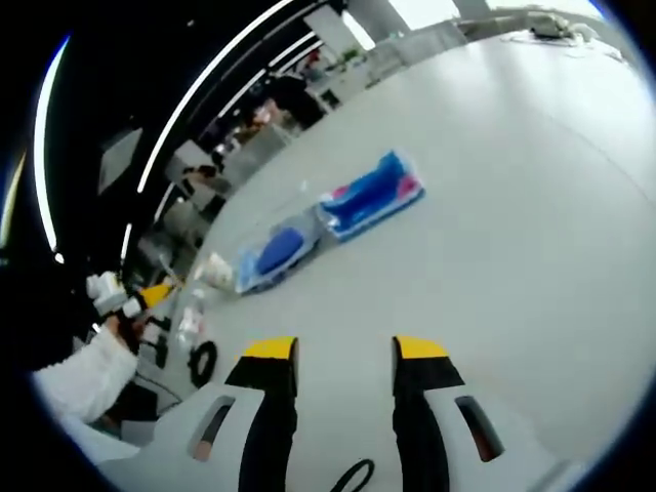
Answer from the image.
Now find how far the packet at (339, 215) is from pixel (367, 290). I need it in centimetres.
About 12 centimetres.
Depth reading at pixel (497, 131)? I need it in centimetres.
About 21 centimetres.
Roughly how far is pixel (164, 238) from pixel (422, 390) in the actual scene? I need it in centimetres.
About 529 centimetres.
Find the depth of pixel (249, 396). I need it in centimetres.
About 5 centimetres.
Of the two, the packet at (339, 215) and pixel (335, 85), which one is farther back?
Pixel (335, 85).
